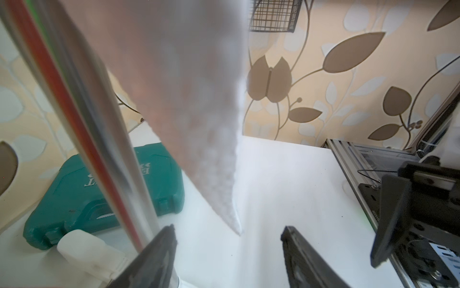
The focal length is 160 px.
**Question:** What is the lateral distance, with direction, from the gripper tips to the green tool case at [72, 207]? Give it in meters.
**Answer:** Roughly 0.273 meters to the left for the green tool case at [72, 207].

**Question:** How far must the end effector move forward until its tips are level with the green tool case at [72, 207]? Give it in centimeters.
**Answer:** Around 13.9 centimeters to go.

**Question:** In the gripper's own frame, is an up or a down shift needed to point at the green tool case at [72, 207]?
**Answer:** For pointing at the green tool case at [72, 207], the required vertical shift in gripper coordinates is down.

